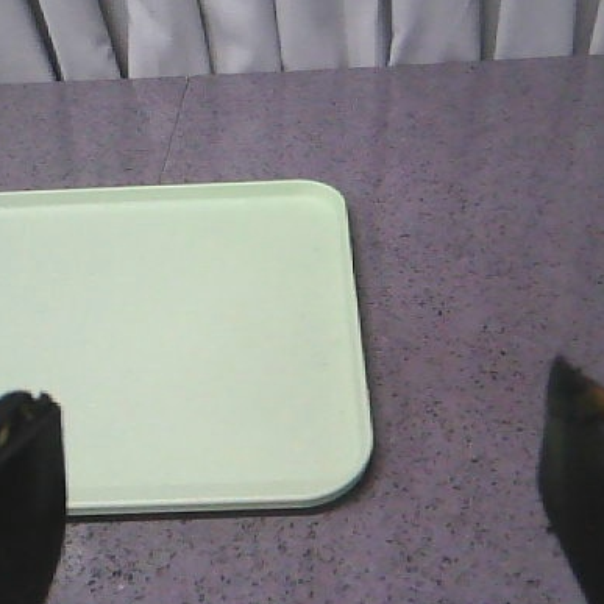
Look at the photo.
how far is the light green rectangular tray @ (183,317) off the gripper centerline, left or right?
a) left: 6.1 cm
b) right: 6.1 cm
-> a
camera to the light green rectangular tray distance pls
a) 27.8 cm
b) 44.1 cm
c) 70.0 cm
-> b
